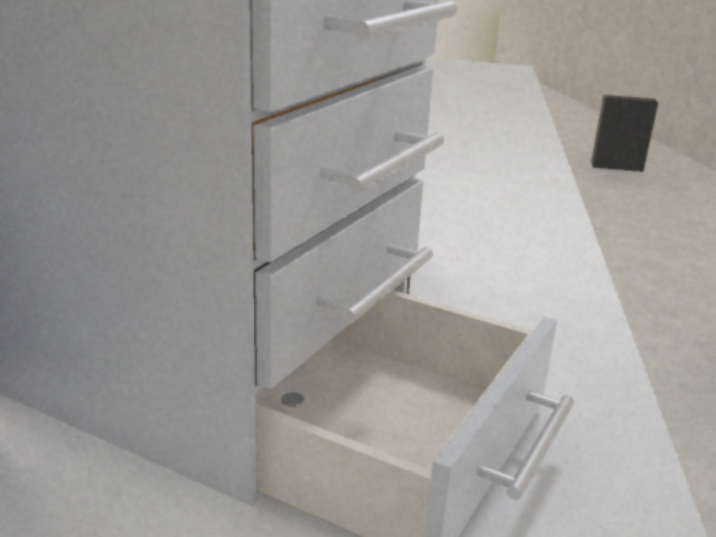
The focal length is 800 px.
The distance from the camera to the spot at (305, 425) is 552 millimetres.
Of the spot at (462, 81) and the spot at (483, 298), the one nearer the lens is the spot at (483, 298).
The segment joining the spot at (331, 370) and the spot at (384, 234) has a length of 161 millimetres.
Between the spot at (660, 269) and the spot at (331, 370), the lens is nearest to the spot at (331, 370).
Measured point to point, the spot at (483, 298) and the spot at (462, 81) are 1129 millimetres apart.
